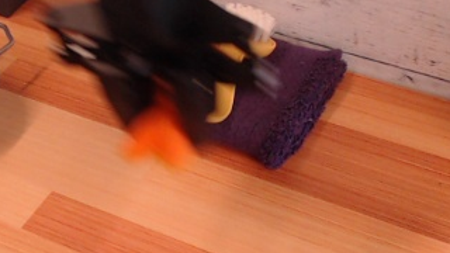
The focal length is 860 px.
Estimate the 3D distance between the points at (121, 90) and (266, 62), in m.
0.067
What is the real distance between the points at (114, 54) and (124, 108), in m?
0.029
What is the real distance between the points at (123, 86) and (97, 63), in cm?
1.5
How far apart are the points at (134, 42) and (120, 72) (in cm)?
2.4
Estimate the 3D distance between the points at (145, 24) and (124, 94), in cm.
4.7
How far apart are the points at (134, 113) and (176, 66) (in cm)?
3.7
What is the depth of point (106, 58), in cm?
37.0
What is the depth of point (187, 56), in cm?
36.5
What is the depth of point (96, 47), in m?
0.375
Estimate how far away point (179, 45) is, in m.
0.344
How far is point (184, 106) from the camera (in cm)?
36.8
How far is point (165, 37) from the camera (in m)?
0.343
